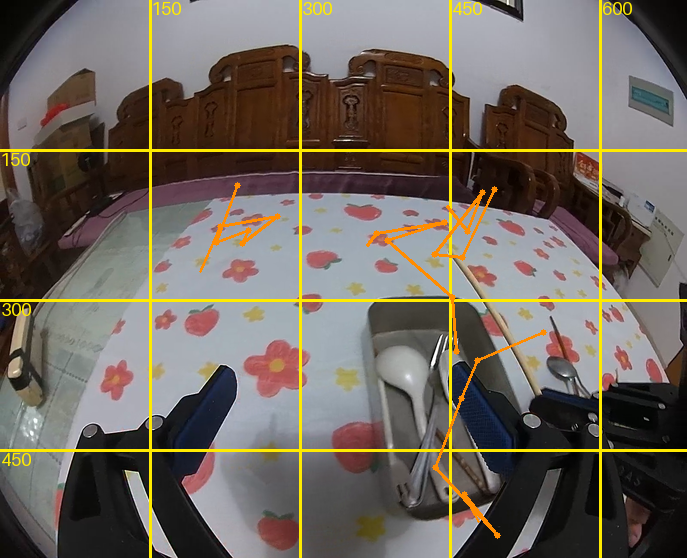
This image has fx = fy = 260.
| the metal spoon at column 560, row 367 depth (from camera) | 0.245 m |
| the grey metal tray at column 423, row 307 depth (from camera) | 0.277 m |
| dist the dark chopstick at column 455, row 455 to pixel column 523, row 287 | 0.317 m |
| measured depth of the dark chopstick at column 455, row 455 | 0.188 m |
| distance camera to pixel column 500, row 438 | 0.062 m |
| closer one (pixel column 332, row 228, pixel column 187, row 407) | Pixel column 187, row 407 |
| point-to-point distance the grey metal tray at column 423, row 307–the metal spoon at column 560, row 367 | 0.215 m |
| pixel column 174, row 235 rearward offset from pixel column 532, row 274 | 0.063 m |
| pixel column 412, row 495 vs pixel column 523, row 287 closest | Pixel column 412, row 495 |
